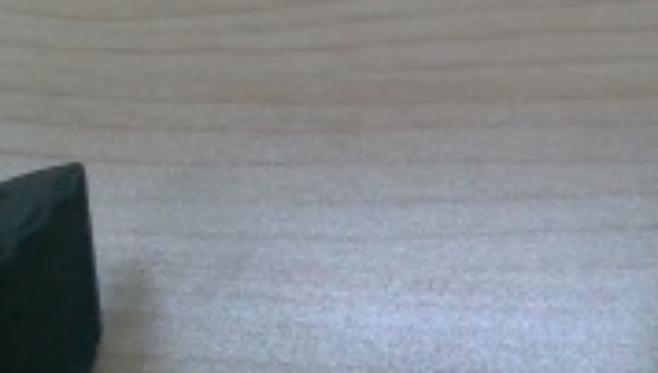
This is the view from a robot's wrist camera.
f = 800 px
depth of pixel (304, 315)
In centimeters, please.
10.3
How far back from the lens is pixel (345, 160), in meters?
0.112
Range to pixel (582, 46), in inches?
4.7
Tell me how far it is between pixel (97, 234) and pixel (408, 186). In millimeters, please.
42
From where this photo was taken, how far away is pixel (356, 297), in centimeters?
10.3
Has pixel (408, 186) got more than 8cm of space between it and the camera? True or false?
true
